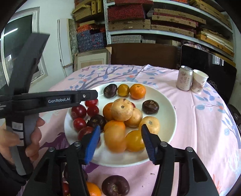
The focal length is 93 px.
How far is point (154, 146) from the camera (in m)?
0.077
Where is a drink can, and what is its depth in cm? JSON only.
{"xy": [184, 78], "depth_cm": 28.4}
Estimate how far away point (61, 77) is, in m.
1.195
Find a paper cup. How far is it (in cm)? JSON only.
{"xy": [199, 83], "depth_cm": 25.5}
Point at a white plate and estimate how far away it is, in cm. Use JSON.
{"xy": [168, 105], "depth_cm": 20.4}
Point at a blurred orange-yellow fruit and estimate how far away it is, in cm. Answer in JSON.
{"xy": [115, 141], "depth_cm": 13.2}
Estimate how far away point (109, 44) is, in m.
1.054
